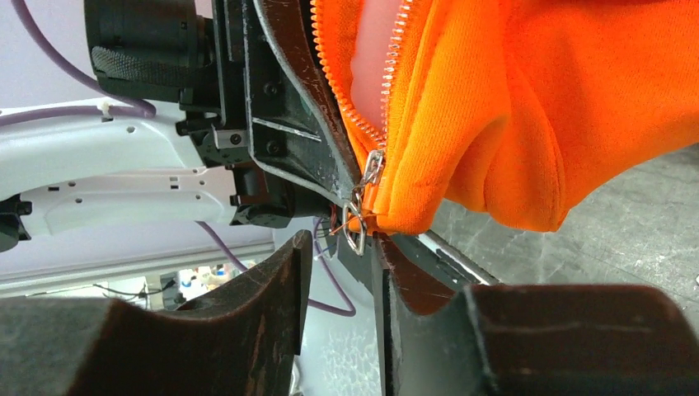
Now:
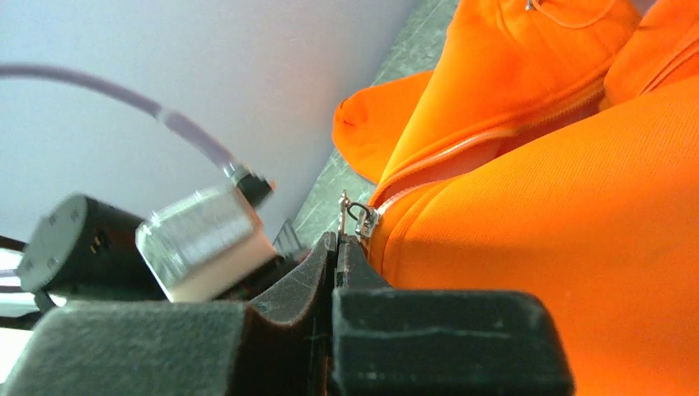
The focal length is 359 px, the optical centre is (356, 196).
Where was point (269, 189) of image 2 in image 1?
moved
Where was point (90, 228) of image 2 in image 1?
moved
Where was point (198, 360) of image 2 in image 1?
on the gripper
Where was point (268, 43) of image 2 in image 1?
out of view
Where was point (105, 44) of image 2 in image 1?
out of view
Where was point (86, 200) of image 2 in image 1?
moved
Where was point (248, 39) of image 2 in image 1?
out of view
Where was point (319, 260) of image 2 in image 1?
on the gripper
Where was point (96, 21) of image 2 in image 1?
out of view
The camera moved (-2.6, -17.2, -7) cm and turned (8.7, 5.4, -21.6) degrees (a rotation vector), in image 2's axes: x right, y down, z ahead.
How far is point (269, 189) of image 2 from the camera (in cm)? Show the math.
Match in image 1: it moved, so can't triangulate
Depth by eye ≈ 16.6 cm
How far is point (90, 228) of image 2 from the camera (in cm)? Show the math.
Match in image 1: it moved, so can't triangulate
Depth by eye ≈ 18.9 cm
